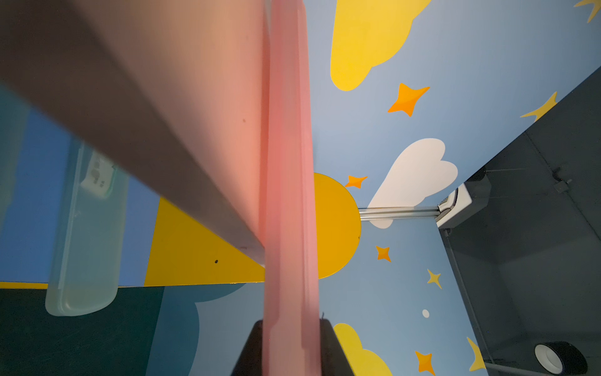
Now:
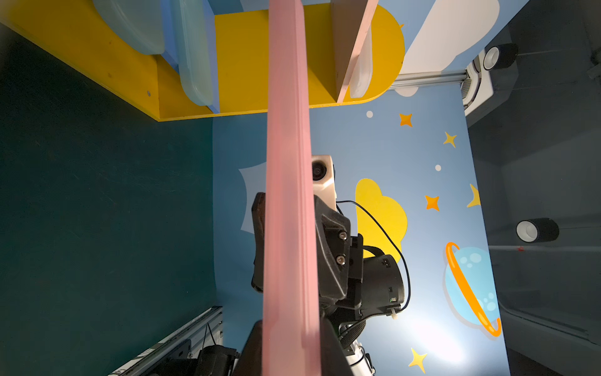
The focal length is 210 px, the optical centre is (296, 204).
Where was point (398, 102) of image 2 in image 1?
[373, 233]
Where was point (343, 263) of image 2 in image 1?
moved
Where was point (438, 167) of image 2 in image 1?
[425, 313]
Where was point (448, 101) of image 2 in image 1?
[425, 236]
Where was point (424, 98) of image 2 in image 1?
[401, 231]
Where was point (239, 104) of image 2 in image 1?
[168, 274]
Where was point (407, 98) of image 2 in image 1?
[383, 230]
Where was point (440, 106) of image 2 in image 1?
[418, 239]
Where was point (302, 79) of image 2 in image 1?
moved
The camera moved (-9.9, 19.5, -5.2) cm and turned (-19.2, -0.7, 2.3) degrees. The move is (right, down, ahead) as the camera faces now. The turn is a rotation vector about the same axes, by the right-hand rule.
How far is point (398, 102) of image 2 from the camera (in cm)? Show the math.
Same point in image 1: (373, 233)
Lens distortion: small, but non-square pixels can throw off triangulation
Depth by eye ≈ 80.0 cm
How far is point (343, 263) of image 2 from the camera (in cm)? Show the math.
Same point in image 1: it moved, so can't triangulate
Depth by eye ≈ 16.0 cm
